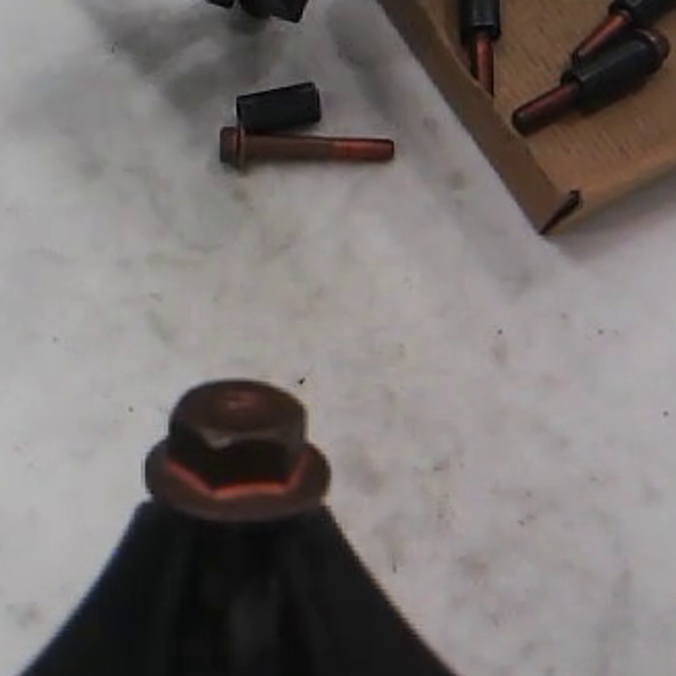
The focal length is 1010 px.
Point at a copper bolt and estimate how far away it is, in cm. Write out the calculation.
Position in the image: (243, 148)
Endpoints: (220, 148), (395, 148)
Apparent size = 395 − 220 = 175 px
True size ≈ 7.3 cm
Distance = focal length × true size ÷ apparent size = 1010 × 7.3 ÷ 175 = 42.1 cm
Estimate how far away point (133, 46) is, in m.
0.449
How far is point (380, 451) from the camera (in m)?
0.389
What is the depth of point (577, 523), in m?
0.381
